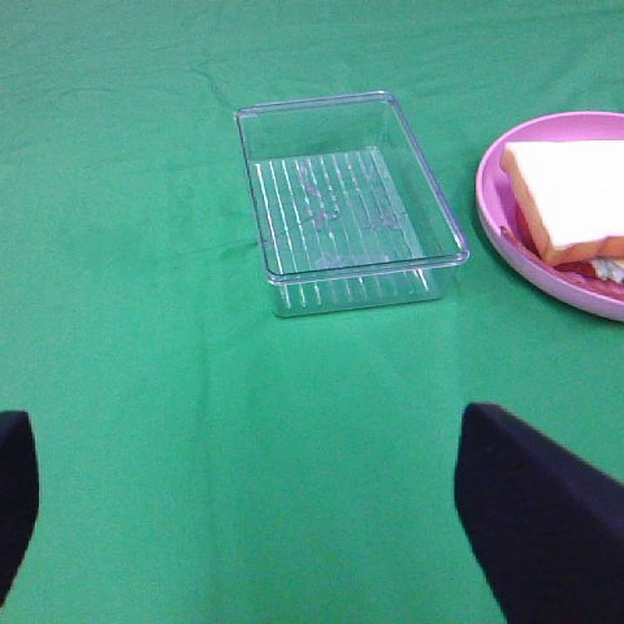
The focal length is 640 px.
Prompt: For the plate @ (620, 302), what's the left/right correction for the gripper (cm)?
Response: right by 24.2

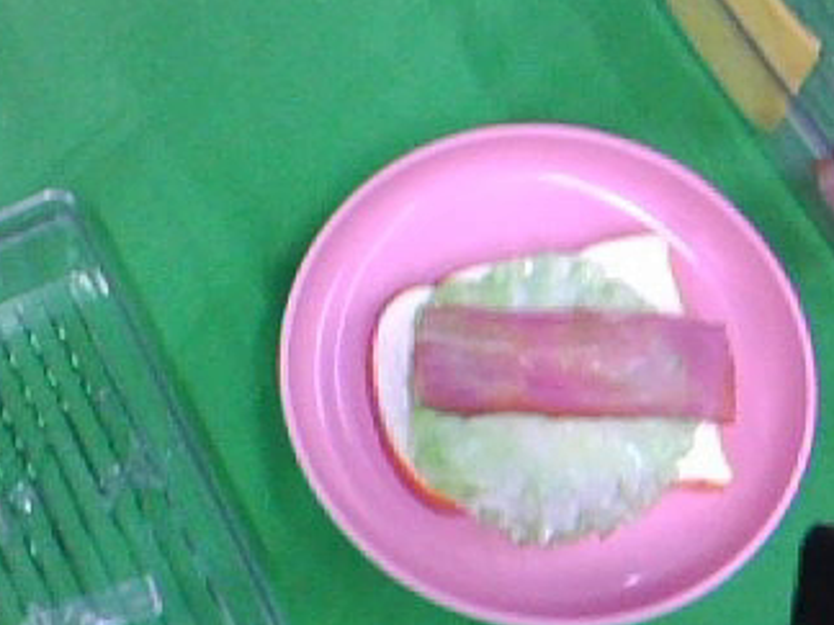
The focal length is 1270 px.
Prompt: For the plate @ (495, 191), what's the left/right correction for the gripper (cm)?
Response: right by 6.0

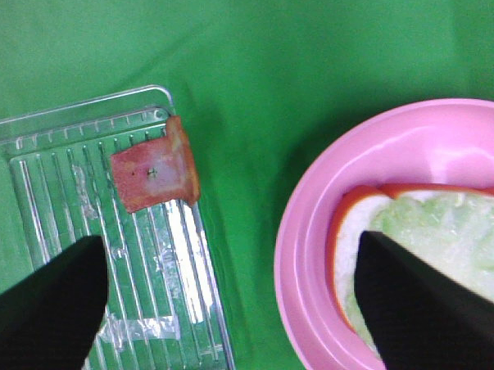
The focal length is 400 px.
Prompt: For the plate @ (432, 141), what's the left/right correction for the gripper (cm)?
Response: right by 13.0

